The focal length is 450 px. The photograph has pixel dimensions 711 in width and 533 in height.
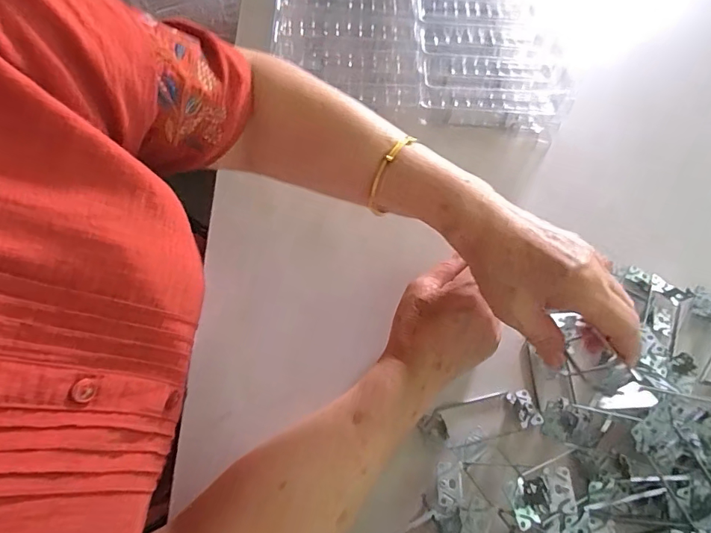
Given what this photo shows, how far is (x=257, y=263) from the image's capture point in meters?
0.463

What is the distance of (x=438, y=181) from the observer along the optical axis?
0.331 meters

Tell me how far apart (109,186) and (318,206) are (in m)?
0.245

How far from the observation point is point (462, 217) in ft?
1.057

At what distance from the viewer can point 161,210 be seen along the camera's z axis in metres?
0.285

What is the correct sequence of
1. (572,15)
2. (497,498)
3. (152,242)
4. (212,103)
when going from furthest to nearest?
(572,15) → (497,498) → (212,103) → (152,242)

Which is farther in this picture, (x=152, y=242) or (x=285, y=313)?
(x=285, y=313)

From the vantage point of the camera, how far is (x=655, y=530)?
366 millimetres

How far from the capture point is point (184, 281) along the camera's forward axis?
29.7 cm

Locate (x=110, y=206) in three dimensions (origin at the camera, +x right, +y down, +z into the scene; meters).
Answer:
(-0.137, -0.034, 0.255)

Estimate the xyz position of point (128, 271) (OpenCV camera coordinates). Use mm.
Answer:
(-130, 3, 259)

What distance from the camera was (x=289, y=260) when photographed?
468 millimetres

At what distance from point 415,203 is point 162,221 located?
0.176 m

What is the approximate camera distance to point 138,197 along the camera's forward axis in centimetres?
26.8

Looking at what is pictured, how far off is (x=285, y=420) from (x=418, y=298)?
16.1 cm

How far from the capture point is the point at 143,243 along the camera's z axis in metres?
0.268

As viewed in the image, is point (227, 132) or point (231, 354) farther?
point (231, 354)

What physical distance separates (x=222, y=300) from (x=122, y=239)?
19.5 cm

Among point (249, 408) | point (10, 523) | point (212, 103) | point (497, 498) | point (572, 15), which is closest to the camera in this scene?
point (10, 523)

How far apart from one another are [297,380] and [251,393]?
4.3 cm

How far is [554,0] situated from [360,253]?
3.489 feet

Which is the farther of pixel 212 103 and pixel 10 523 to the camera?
pixel 212 103

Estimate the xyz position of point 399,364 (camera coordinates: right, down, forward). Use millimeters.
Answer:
(36, 80, 371)
